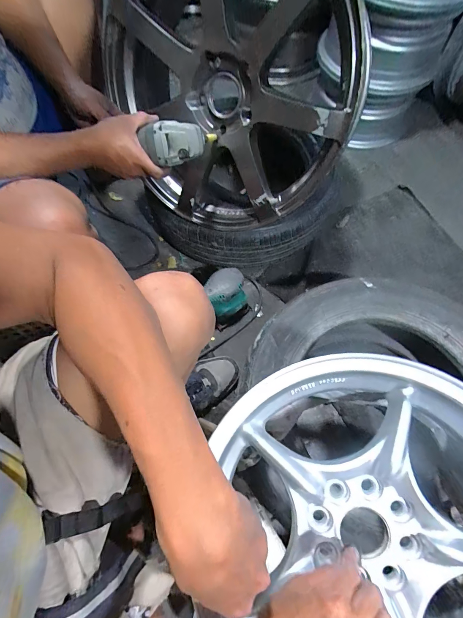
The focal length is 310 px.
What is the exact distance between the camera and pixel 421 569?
33.7cm

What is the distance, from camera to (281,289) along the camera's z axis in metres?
0.862

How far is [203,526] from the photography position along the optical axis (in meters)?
0.186

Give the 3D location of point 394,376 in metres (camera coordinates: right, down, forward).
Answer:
(0.197, 0.083, 0.378)

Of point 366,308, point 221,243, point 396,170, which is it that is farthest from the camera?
point 396,170

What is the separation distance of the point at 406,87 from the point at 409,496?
0.979m

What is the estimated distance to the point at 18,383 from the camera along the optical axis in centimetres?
32.9

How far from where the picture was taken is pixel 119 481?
0.427m

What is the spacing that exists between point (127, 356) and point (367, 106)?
93.2 centimetres

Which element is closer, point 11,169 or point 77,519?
point 77,519

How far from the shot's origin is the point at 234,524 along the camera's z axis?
7.63 inches

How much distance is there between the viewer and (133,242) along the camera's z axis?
3.091ft

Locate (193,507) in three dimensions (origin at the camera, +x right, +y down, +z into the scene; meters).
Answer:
(-0.024, 0.125, 0.189)

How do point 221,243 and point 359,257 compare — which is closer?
point 221,243

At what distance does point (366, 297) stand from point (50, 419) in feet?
1.957

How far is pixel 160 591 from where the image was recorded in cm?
44.9

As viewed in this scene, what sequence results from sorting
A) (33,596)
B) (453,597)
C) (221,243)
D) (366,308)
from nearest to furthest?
(33,596), (453,597), (366,308), (221,243)

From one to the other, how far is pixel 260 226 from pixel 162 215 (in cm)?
26.1

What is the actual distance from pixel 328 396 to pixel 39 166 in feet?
1.787

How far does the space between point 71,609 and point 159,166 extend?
2.041 feet

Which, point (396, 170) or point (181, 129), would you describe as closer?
point (181, 129)

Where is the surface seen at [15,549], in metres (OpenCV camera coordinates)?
(-0.167, 0.186, 0.228)

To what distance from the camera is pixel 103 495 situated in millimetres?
403
